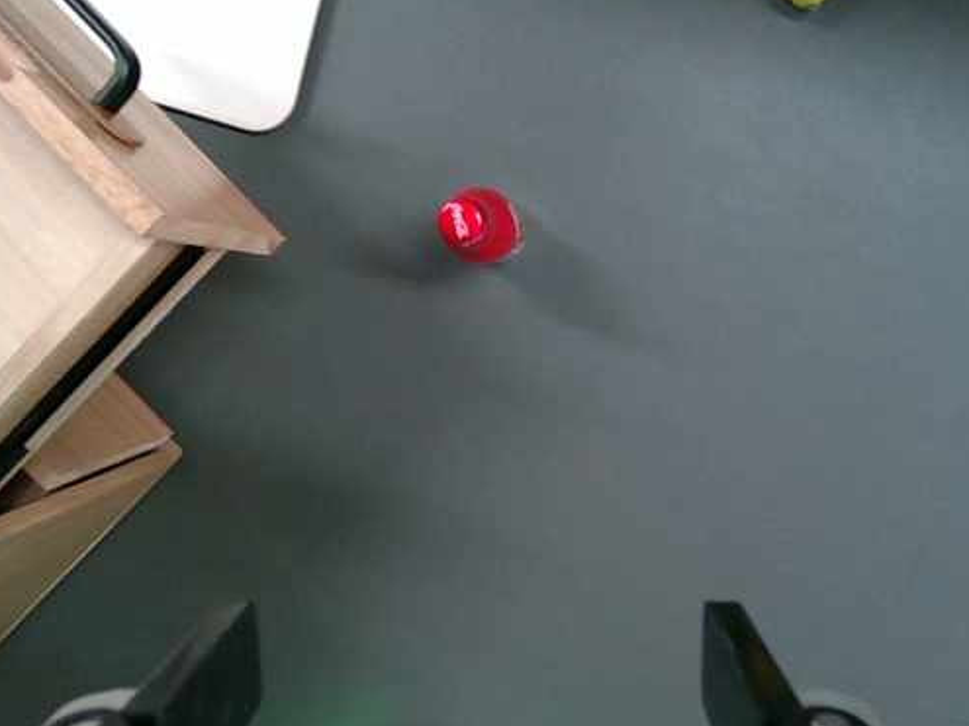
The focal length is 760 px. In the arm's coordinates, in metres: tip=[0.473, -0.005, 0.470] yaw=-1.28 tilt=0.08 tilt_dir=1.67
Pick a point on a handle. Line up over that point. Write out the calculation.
Handle: pixel (112, 96)
Where the gripper would land: (557, 353)
Offset right in the picture ≈ -0.208 m
Offset up in the picture ≈ 0.160 m
Picture right, in the arm's axes = (cos(yaw), sin(yaw)) = (cos(-1.28), sin(-1.28)) = (0.287, -0.958)
Picture up, in the arm's axes = (-sin(yaw), cos(yaw)) = (0.958, 0.287)
Move = offset right * picture right + offset up * picture up = -0.208 * (0.287, -0.958) + 0.160 * (0.958, 0.287) = (0.094, 0.245) m
New position = tip + move = (0.473, -0.005) + (0.094, 0.245) = (0.567, 0.240) m
Distance to move = sqrt(0.094^2 + 0.245^2) = 0.262 m
Lined up before moving (within 0.02 m)? 0.262 >= 0.02, so no
